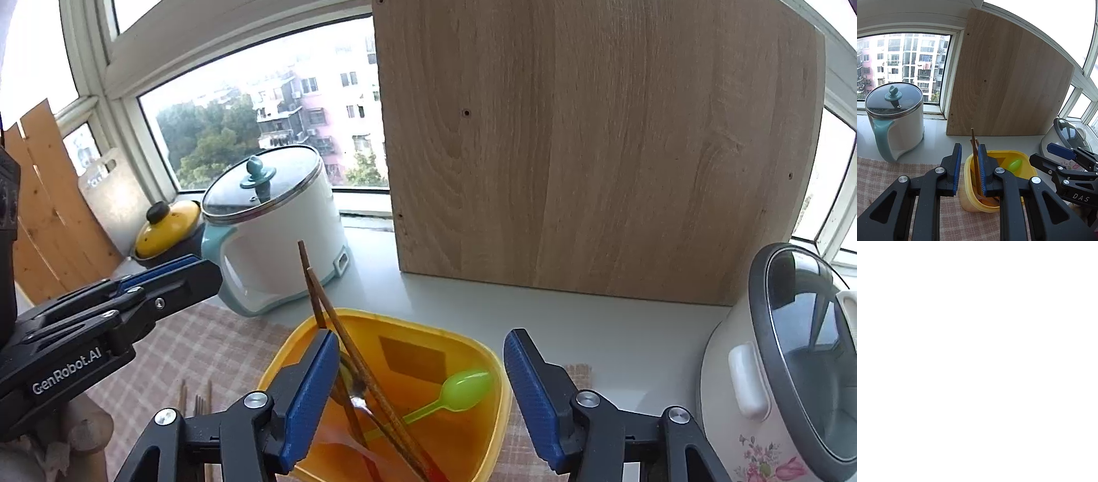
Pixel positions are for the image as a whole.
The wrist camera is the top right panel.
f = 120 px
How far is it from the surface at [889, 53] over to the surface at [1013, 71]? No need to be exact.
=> Around 43 cm.
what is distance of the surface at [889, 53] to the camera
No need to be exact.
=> Around 28 cm.
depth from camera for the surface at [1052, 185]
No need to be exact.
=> Around 35 cm.
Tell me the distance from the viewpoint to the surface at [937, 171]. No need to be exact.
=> Around 8 cm.
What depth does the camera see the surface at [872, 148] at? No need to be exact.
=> Around 26 cm.
